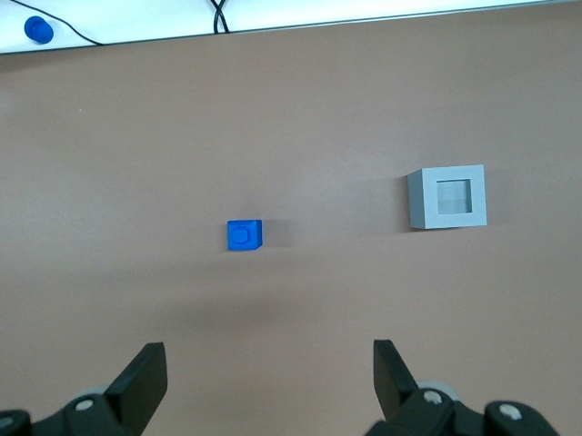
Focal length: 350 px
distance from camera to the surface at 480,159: 58.9 cm
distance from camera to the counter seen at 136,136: 61.3 cm
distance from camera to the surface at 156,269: 61.5 cm
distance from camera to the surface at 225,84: 60.5 cm
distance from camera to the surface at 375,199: 59.8 cm
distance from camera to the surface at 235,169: 60.7 cm
